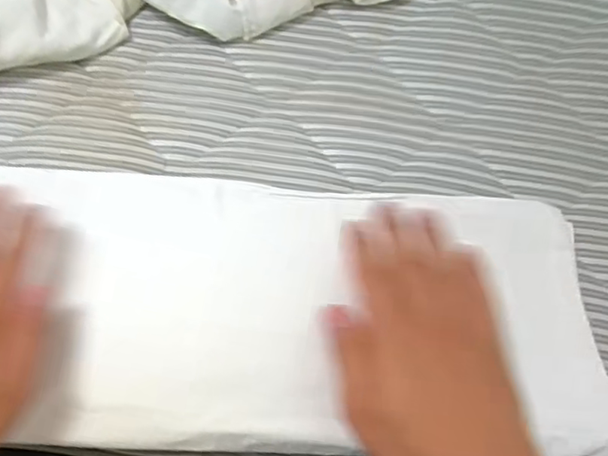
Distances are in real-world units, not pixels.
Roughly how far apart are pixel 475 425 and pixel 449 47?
372 millimetres

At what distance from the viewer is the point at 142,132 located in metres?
0.48

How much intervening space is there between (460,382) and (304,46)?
0.34 meters

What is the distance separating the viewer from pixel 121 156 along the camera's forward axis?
45.9 centimetres

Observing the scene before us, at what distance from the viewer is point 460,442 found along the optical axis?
30.9 centimetres

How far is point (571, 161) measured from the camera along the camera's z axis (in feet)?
1.81

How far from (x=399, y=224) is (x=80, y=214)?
218mm

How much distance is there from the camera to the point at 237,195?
43.7 centimetres

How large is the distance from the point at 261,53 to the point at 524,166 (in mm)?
240

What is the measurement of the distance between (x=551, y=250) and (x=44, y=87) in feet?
1.40

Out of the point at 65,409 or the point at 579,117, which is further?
the point at 579,117

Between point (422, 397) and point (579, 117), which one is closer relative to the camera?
point (422, 397)

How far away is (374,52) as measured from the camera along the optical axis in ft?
1.84

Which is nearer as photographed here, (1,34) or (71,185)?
(71,185)

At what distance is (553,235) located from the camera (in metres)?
0.49

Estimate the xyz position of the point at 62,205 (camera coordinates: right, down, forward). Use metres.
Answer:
(-0.170, -0.017, 0.397)

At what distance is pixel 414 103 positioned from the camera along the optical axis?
1.767 ft

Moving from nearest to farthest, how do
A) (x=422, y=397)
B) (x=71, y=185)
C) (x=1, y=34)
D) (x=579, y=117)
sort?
(x=422, y=397), (x=71, y=185), (x=1, y=34), (x=579, y=117)

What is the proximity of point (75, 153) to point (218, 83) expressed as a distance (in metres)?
0.14

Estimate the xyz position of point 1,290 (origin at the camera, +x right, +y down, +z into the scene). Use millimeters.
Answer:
(-186, 37, 336)

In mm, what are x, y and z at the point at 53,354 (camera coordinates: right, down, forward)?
(-163, 82, 358)

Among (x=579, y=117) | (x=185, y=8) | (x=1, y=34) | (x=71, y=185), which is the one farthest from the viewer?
(x=579, y=117)

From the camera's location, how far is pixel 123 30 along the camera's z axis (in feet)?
1.70
